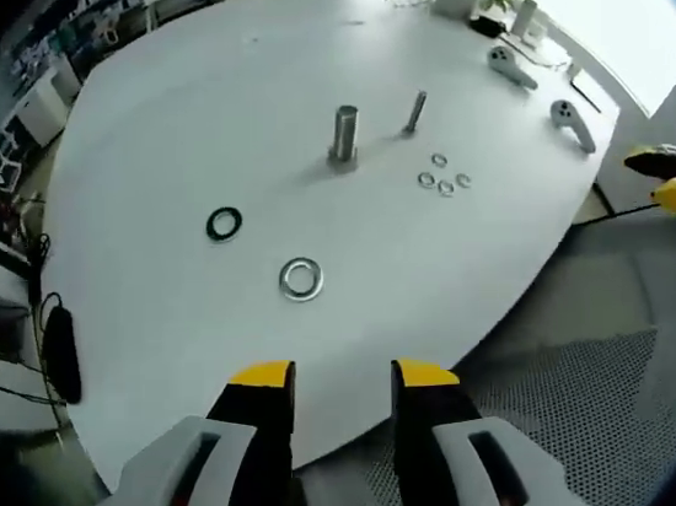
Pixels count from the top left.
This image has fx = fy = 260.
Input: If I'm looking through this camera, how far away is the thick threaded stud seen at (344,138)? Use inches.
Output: 8.4 in.
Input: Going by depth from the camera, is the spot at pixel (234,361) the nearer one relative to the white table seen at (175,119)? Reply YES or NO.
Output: YES.
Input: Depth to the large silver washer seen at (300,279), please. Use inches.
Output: 8.2 in.
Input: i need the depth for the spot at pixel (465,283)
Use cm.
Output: 21.3 cm.
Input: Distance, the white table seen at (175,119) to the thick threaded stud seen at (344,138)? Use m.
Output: 0.251 m.
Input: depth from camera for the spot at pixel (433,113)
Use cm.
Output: 29.3 cm.
